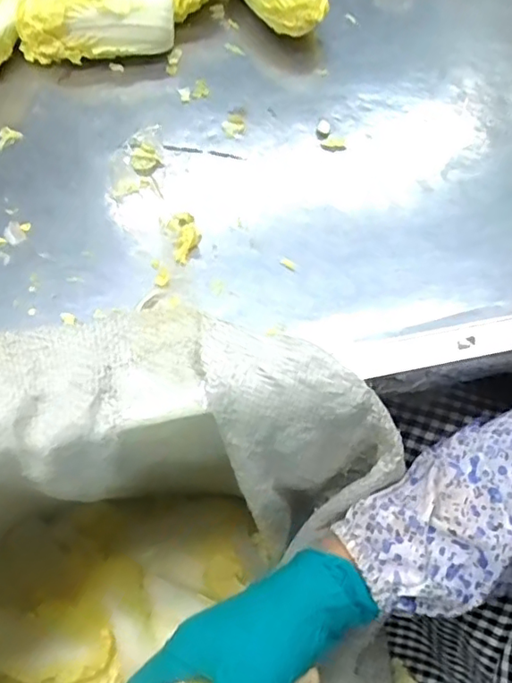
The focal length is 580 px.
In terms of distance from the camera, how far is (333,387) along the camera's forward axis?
1.016ft

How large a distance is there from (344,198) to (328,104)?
0.09m

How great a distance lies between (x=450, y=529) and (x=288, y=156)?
0.27 m

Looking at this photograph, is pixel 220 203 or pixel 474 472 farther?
pixel 220 203

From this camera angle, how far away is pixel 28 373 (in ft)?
1.00

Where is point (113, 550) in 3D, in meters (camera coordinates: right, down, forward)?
(-0.144, 0.210, 0.577)

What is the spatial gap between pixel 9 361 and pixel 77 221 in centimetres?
12.3

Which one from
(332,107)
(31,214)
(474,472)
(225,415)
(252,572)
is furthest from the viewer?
(252,572)

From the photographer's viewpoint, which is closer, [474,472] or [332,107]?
[474,472]

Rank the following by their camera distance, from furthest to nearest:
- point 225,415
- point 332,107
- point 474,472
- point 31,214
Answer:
1. point 332,107
2. point 31,214
3. point 474,472
4. point 225,415

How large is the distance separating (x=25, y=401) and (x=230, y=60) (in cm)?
31.5

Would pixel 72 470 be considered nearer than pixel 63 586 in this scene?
Yes

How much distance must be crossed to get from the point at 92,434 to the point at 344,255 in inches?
7.83

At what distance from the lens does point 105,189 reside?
15.71 inches

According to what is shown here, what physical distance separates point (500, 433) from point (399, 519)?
0.286 feet

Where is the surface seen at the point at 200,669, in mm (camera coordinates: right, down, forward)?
(-31, 183, 322)

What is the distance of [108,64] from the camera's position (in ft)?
1.48

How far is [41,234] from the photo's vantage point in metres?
0.39

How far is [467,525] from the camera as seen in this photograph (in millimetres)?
338

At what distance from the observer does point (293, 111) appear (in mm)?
435

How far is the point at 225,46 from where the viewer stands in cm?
46.6

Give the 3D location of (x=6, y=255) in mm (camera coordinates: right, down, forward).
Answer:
(-164, -57, 378)

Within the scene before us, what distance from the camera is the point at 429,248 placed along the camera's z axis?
0.39 metres
